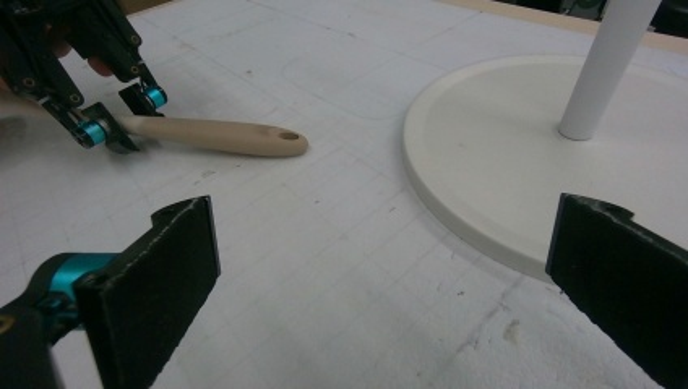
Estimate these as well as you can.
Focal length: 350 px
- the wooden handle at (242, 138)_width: 2 cm.
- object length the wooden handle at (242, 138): 13 cm.
